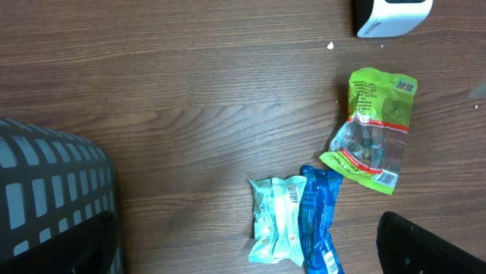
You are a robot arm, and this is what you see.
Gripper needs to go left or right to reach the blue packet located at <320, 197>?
Right.

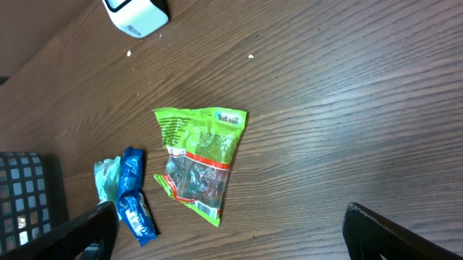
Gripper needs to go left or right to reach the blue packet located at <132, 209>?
Left.

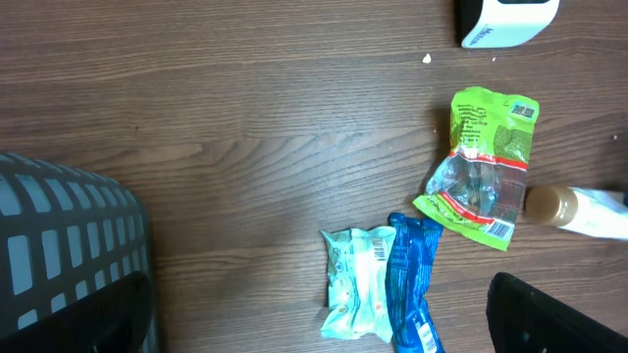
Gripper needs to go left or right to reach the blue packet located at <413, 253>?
Right.

